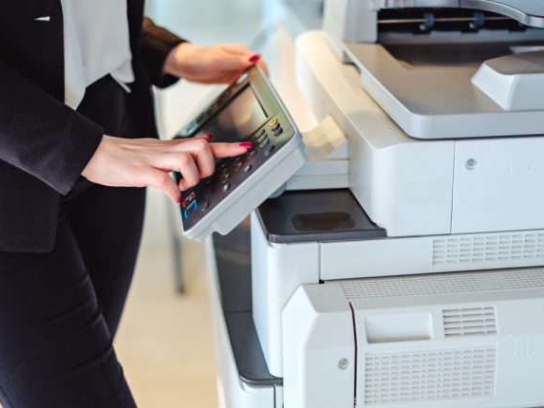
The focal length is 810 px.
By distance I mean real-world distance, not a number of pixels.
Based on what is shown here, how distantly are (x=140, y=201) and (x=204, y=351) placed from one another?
0.91 metres

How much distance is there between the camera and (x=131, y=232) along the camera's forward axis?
1159 millimetres

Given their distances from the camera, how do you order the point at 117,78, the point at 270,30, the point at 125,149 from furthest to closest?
the point at 270,30, the point at 117,78, the point at 125,149

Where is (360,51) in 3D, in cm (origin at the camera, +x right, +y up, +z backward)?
(12, 20, -108)

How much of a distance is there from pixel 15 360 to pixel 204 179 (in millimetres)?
287

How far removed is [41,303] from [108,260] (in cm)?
22

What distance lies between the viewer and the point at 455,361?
83 cm

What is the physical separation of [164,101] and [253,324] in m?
3.16

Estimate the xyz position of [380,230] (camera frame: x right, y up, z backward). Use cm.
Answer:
(11, -3, -85)

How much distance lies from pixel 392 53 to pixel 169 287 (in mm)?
1371

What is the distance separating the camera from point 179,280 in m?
2.29

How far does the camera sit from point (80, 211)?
3.57ft

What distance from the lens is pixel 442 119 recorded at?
807 mm

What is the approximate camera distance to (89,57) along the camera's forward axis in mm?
984

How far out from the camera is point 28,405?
916 mm

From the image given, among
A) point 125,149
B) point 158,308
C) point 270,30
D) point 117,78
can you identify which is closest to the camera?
point 125,149

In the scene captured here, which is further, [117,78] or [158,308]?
[158,308]

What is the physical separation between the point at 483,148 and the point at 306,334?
0.26 metres

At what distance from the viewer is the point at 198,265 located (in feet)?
8.07

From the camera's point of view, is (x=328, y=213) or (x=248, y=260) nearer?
(x=328, y=213)

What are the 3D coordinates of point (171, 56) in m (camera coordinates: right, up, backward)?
(-0.16, 0.23, -1.28)

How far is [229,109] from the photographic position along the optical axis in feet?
3.54

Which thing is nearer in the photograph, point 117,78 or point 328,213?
point 328,213
